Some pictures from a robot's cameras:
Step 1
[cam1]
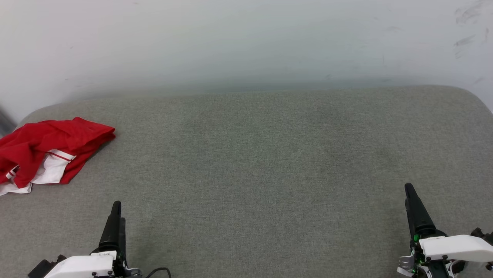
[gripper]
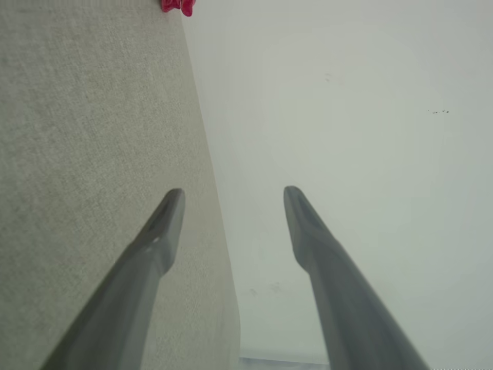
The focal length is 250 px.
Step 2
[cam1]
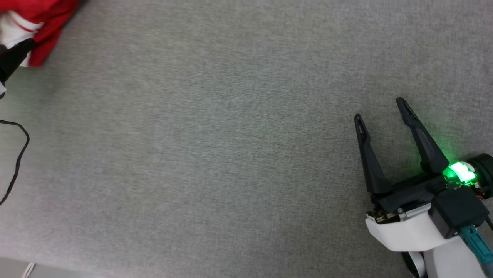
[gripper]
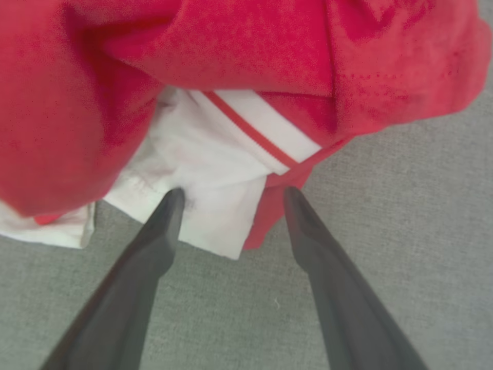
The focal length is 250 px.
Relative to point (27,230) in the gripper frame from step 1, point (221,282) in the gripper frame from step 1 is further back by 29 cm.
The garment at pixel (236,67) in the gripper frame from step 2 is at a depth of 7 cm.
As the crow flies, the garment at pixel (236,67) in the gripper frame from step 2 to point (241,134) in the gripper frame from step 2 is 3 cm.
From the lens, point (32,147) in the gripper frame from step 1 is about 12 cm away.
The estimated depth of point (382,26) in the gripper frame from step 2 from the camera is 7 cm.
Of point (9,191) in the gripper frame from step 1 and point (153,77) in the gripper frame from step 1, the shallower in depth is point (9,191) in the gripper frame from step 1.
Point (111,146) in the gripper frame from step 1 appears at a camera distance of 17 cm.
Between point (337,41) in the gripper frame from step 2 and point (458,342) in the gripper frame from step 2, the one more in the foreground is point (337,41) in the gripper frame from step 2.
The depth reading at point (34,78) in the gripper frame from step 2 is 6 cm.
